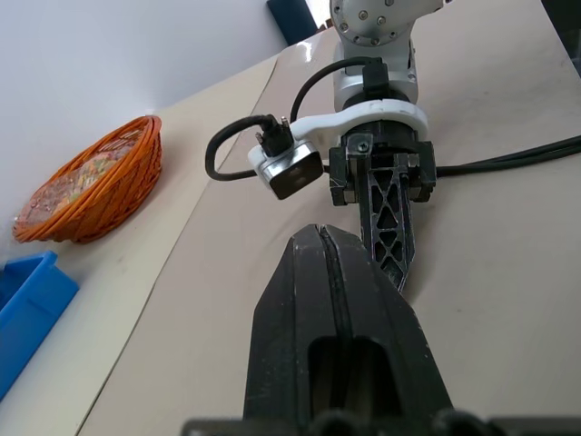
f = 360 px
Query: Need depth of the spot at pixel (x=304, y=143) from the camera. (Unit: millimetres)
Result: Approx. 232 millimetres
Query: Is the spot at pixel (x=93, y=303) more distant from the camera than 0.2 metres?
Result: Yes
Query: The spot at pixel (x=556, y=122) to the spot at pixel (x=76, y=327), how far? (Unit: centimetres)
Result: Approx. 50.8 centimetres
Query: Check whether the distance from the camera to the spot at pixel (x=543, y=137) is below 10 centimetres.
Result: No
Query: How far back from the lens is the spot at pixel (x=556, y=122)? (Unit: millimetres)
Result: Approx. 246 millimetres
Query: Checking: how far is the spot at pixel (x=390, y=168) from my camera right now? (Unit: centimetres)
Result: Approx. 21.0 centimetres
